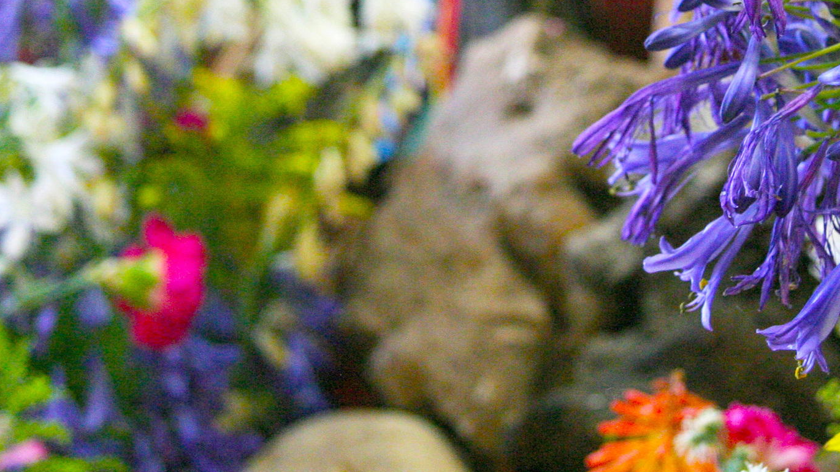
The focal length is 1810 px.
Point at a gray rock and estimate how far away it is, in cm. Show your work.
Location: (486, 233)
Endpoints: (431, 414), (553, 22)
Apparent span = √((553 - 431)² + (414 - 22)²) = 411 px
Actual span ≈ 24.9 cm
Distance = focal length · actual span / apparent span = 1810 · 24.9 / 411 = 109.7 cm
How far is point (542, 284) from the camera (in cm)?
106.0
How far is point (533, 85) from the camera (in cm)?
111.5
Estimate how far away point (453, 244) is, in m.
1.111
